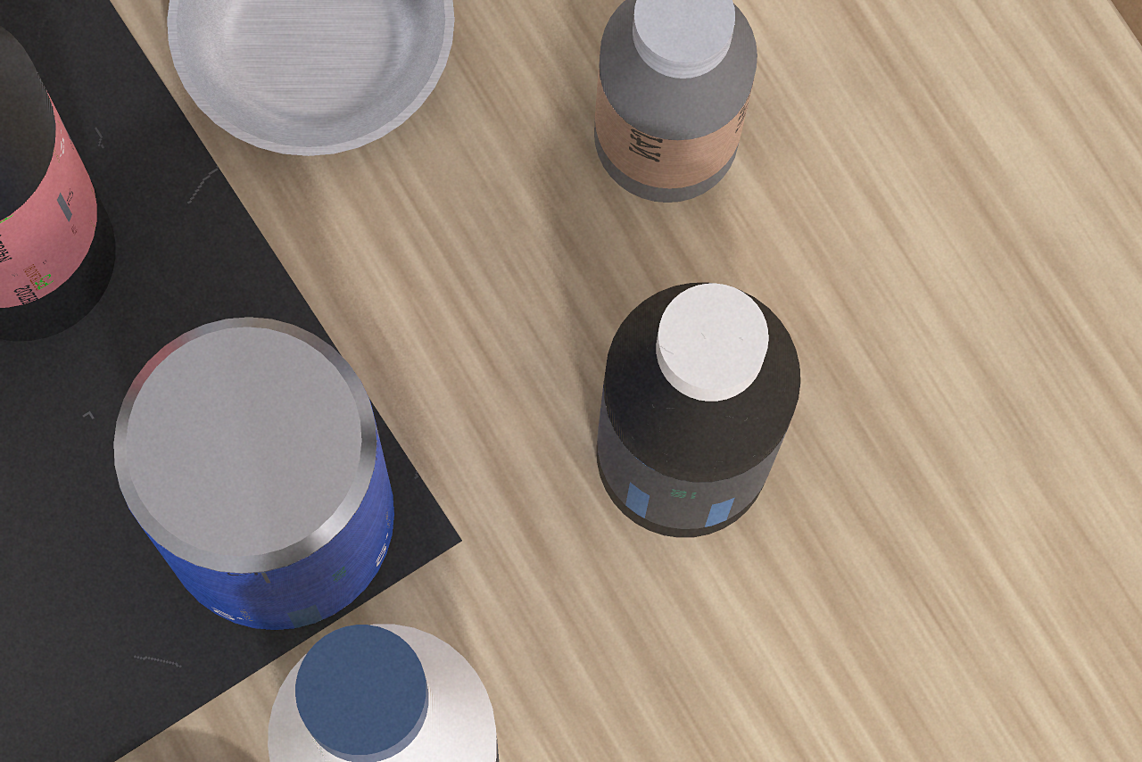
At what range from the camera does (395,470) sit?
2.807 feet

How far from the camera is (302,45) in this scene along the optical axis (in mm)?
888

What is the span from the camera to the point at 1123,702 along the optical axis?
0.842 metres

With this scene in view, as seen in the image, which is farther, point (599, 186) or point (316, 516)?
point (599, 186)

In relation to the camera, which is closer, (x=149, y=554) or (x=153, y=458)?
(x=153, y=458)

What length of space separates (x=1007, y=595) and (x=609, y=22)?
22.2 centimetres

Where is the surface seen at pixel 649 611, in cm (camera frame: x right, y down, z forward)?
(2.5, 7.4, 84.7)

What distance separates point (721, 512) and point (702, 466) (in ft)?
0.228

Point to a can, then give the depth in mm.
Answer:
[257,471], 743 mm

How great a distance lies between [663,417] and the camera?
74.5 centimetres

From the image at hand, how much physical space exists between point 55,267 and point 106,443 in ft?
0.232

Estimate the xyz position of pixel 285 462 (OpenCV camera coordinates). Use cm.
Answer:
(-8.0, 2.3, 74.3)

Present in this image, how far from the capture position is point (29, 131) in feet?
2.406

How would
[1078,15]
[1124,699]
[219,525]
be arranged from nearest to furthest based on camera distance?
[219,525]
[1124,699]
[1078,15]

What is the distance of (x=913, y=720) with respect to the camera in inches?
33.06

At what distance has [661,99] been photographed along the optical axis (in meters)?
0.803

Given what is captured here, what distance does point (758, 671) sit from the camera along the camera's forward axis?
33.18 inches

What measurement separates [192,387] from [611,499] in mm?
164
